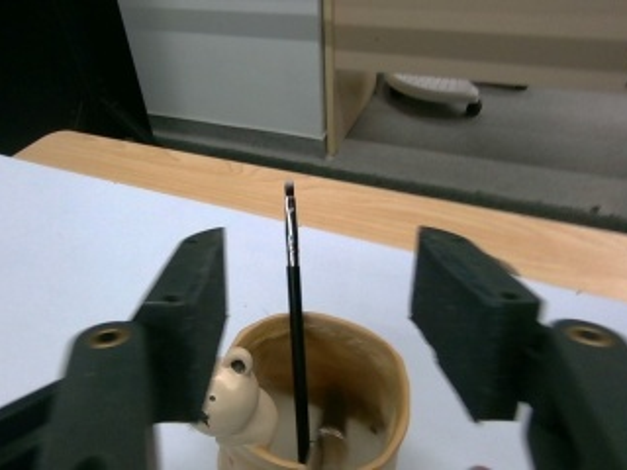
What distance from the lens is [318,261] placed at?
32.3cm

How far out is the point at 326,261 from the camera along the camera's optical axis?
1.058 feet

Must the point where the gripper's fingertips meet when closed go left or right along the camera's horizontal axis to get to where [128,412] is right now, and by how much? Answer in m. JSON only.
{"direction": "left", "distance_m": 0.024}

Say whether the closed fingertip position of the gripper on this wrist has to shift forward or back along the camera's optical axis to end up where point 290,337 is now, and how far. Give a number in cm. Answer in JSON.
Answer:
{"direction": "forward", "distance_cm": 7.1}

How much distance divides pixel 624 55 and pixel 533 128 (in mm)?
577

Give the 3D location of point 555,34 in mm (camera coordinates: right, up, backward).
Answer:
(628, 524, -1147)

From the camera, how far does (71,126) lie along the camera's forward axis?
1.433m

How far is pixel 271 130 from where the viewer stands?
5.159 ft

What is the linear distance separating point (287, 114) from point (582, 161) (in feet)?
3.379

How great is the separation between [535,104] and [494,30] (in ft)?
2.536

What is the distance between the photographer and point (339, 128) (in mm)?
1578

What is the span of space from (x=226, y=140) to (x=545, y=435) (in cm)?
168.6

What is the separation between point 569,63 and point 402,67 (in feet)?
1.437

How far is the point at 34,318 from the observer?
0.946 ft

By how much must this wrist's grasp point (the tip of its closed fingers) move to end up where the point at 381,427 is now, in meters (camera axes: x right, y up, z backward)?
(0.028, -0.078, -0.075)

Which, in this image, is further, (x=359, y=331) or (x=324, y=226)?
(x=324, y=226)

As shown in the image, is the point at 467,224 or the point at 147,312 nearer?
the point at 147,312

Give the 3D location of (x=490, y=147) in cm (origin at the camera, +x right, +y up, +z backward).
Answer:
(64.4, 31.8, -159.6)

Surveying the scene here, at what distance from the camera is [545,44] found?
3.827 ft

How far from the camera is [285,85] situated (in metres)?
1.439

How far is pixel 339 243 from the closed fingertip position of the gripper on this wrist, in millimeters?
224

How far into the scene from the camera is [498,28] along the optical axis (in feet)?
3.870

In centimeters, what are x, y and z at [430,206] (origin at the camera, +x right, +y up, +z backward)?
(10.5, 2.6, -39.5)

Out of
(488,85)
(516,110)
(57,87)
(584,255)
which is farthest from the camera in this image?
(488,85)

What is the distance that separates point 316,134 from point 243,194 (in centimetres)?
116.3

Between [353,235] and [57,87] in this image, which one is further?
[57,87]

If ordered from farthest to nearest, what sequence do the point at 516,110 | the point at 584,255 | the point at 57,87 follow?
the point at 516,110 → the point at 57,87 → the point at 584,255
